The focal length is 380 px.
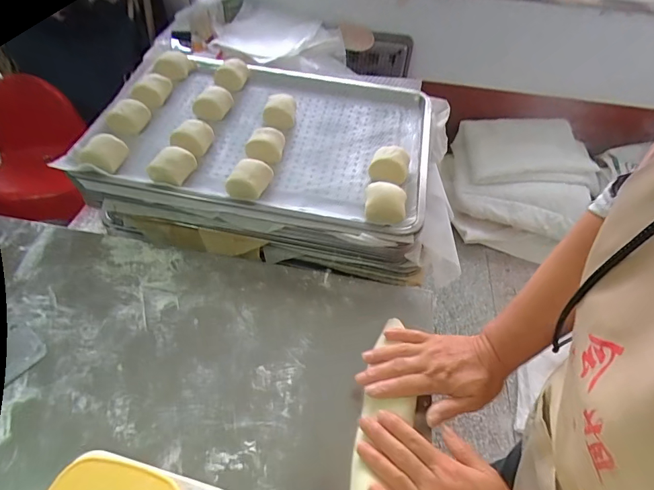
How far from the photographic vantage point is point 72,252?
613 mm

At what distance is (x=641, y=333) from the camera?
19.2cm

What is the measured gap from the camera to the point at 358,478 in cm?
40.4

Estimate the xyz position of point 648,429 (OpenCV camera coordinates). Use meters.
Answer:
(0.128, 0.074, 0.152)

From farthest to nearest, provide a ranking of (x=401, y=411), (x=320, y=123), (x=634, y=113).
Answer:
(x=634, y=113)
(x=320, y=123)
(x=401, y=411)

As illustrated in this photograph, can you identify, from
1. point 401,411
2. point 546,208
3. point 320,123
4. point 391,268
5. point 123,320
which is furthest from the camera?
point 546,208

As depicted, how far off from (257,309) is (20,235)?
1.382 ft

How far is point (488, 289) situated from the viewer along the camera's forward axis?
1480mm

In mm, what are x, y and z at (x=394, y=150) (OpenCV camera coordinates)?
(110, -156, 624)

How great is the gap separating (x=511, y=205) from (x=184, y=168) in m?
1.336

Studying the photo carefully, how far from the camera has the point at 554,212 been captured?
1.503 metres

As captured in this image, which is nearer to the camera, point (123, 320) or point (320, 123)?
point (123, 320)

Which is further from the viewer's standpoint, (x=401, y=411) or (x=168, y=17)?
(x=168, y=17)

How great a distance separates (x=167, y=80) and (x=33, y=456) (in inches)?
25.98

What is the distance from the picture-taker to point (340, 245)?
1.981ft

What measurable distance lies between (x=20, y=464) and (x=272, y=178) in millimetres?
482

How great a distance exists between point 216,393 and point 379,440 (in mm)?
210

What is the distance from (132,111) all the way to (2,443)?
21.08 inches

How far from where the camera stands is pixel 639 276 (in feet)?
0.679

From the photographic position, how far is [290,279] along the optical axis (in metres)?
0.591

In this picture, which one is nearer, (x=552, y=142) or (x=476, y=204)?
(x=476, y=204)

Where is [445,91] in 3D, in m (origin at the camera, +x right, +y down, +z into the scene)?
(0.521, -0.673, 1.670)

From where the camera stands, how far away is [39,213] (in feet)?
4.695
